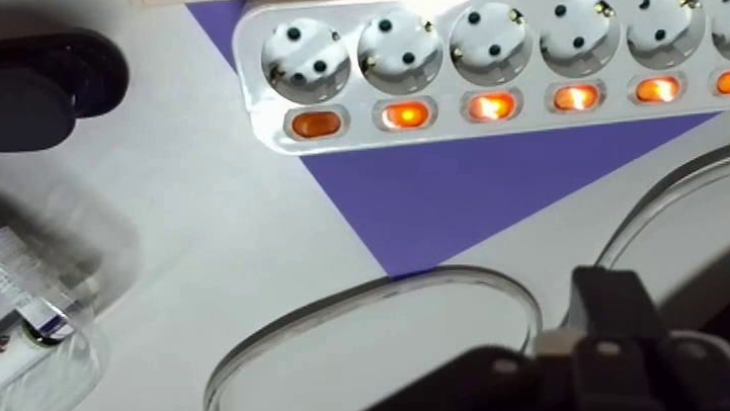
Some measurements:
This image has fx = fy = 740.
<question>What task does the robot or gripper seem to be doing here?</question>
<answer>Possibly working with a power strip</answer>
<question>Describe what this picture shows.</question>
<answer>A white power strip with a row of round sockets and orange switches lies on a white surface with a purple triangular patch, with a pale cable, some dark objects and clear plastic around it.</answer>
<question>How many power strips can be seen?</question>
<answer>One</answer>
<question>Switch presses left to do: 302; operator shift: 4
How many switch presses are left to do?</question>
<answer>302 switch presses</answer>
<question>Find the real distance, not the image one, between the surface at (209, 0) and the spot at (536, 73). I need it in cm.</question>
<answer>Straight-line distance, the surface at (209, 0) to the spot at (536, 73): 14.9 cm.</answer>
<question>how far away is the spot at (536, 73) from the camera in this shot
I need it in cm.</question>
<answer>The spot at (536, 73) has a depth from the camera of 34.7 cm.</answer>
